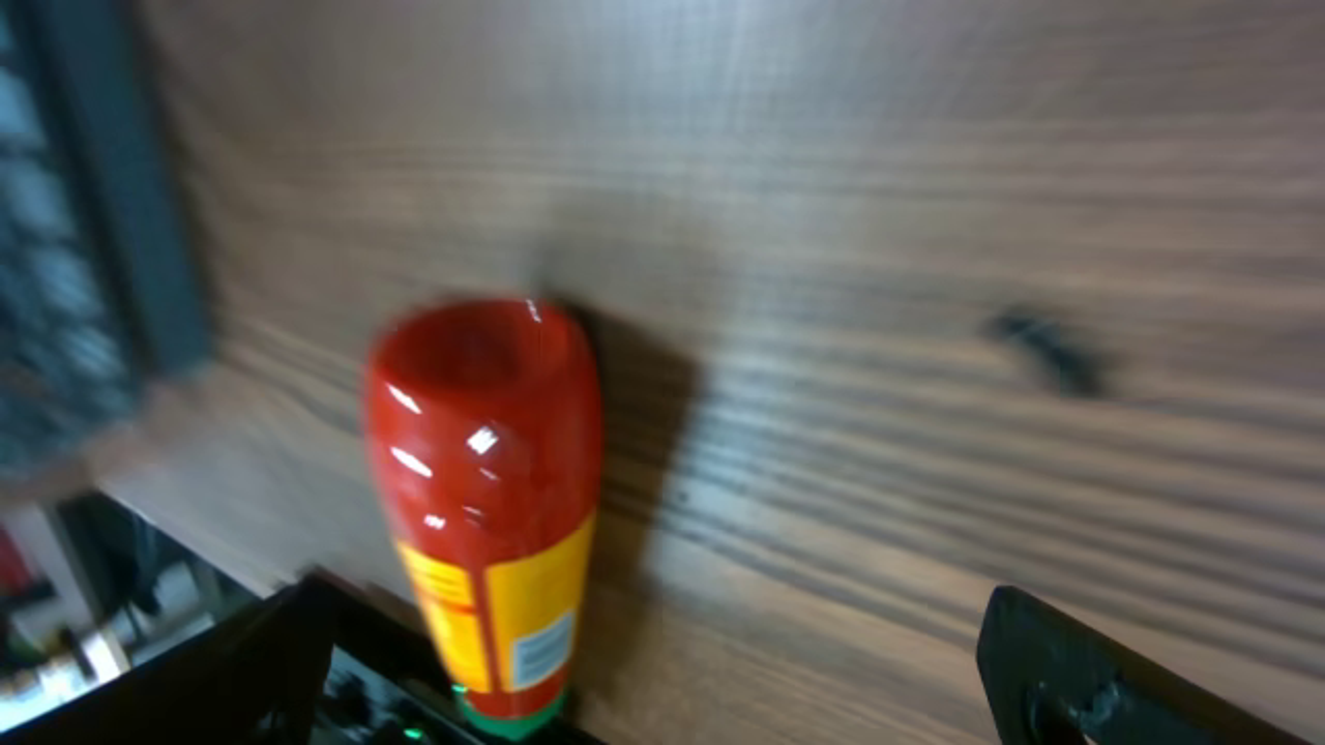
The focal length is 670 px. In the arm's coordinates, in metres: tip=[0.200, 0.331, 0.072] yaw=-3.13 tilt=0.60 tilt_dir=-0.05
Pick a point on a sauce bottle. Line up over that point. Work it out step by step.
Sauce bottle: at (485, 406)
Where the gripper would land: (851, 412)
Gap right in the picture ≈ -0.070 m
Gap up in the picture ≈ 0.001 m
Picture right, in the arm's axes = (cos(yaw), sin(yaw)) = (cos(-3.13), sin(-3.13)) = (-1.000, -0.012)
Picture up, in the arm's axes = (-sin(yaw), cos(yaw)) = (0.012, -1.000)
Move = gap right · picture right + gap up · picture up = -0.070 · (-1.000, -0.012) + 0.001 · (0.012, -1.000) = (0.070, 0.000) m
New position = tip + move = (0.200, 0.331) + (0.070, 0.000) = (0.270, 0.331) m
Distance to move = √(0.070² + 0.000²) = 0.070 m
Lined up to begin with (within 0.02 m)? 0.070 ≥ 0.02, so no
